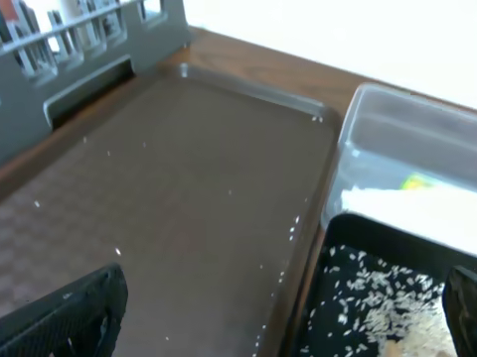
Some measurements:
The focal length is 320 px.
[request] Is my hand nearer to the dark brown serving tray located at (180, 188) or to the black tray located at (355, 234)?
a: the dark brown serving tray b: the black tray
[reply] b
